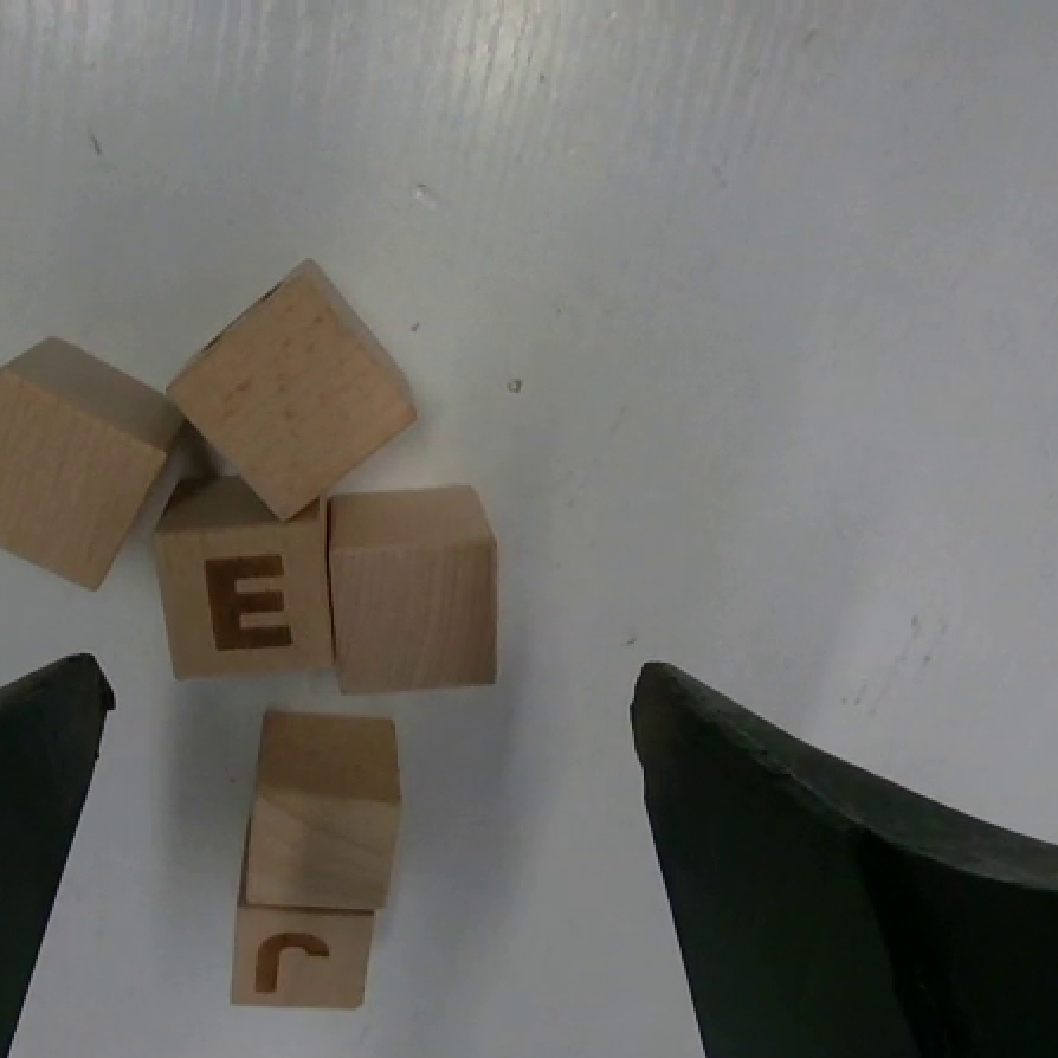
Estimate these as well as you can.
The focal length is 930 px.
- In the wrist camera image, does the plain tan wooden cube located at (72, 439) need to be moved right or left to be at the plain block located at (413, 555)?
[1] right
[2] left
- 1
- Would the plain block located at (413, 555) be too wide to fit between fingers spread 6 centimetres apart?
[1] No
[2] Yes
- 1
